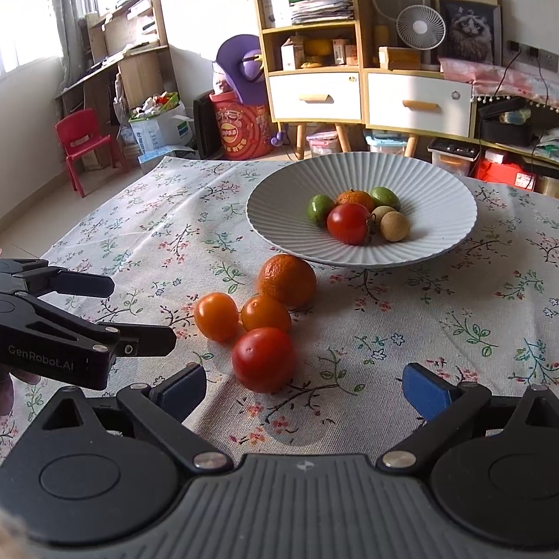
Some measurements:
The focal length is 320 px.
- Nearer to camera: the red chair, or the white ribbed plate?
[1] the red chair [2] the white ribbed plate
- [2] the white ribbed plate
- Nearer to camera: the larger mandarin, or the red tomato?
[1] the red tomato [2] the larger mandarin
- [2] the larger mandarin
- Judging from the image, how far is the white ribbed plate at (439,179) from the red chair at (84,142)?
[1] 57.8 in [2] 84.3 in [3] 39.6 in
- [2] 84.3 in
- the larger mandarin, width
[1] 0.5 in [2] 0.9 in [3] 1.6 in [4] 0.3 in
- [3] 1.6 in
